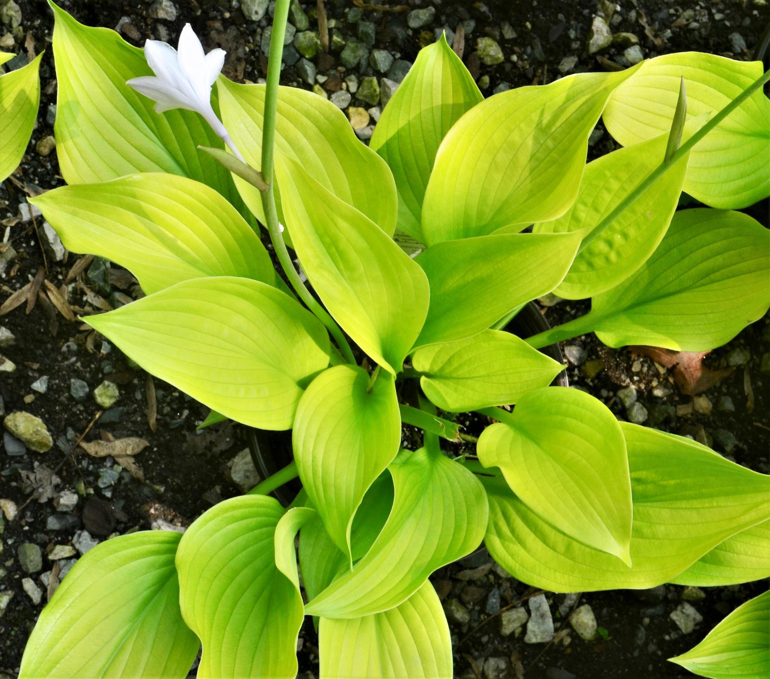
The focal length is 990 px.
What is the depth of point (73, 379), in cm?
83.8
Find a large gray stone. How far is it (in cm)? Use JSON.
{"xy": [539, 621], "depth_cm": 83.9}
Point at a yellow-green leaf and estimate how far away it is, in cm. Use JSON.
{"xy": [156, 228], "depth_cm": 67.0}
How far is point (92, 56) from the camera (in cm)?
68.7
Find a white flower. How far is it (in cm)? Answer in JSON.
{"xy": [183, 79], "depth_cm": 56.3}
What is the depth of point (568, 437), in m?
0.627
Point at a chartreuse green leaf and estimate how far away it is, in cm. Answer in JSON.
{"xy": [225, 345], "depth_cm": 63.4}
